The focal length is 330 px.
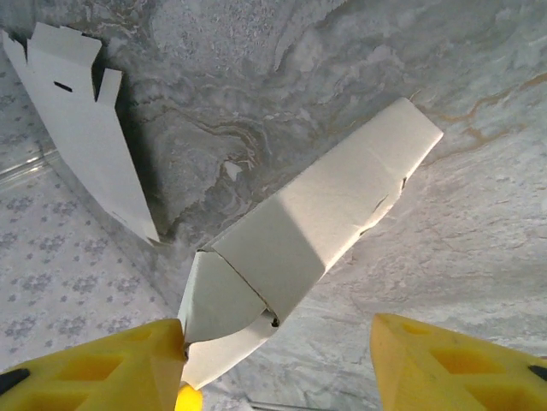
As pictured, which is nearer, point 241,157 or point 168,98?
point 241,157

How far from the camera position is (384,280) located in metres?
0.24

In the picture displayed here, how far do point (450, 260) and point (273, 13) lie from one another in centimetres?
17.6

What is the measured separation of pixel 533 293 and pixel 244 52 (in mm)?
217

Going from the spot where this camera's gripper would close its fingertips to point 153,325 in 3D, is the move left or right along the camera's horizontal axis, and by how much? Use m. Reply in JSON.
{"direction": "left", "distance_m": 0.032}

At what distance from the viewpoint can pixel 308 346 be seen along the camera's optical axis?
0.39 metres

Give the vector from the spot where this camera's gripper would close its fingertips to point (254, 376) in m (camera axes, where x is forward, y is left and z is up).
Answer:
(0.497, 0.037, -0.267)

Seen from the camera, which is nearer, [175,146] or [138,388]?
[138,388]

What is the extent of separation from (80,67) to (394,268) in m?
0.34

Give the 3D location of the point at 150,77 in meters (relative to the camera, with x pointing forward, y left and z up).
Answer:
(0.300, 0.112, 0.116)

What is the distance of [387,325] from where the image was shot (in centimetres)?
8.2

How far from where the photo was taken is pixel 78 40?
0.33 metres

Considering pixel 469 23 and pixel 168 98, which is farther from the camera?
pixel 168 98

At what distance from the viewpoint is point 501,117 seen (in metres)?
0.14

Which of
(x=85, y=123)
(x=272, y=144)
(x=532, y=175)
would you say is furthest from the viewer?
(x=85, y=123)

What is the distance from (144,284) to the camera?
759mm

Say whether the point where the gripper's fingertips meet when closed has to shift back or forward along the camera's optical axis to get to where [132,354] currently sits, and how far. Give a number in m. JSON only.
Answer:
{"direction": "back", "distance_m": 0.023}

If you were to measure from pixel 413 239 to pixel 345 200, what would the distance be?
0.11 meters

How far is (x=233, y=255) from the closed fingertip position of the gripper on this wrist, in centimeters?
2.5

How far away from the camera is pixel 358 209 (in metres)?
0.12

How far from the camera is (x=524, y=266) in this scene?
0.560 ft

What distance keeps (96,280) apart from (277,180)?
2.074 feet

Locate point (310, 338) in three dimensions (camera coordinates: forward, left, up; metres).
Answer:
(0.371, -0.040, -0.148)

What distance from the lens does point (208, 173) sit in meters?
0.33

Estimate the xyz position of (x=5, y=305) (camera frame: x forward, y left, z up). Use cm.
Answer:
(64.2, 52.3, -19.3)

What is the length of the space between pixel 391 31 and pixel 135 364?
0.16 metres

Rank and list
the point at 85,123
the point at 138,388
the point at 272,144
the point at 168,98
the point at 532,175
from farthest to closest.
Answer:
the point at 85,123
the point at 168,98
the point at 272,144
the point at 532,175
the point at 138,388
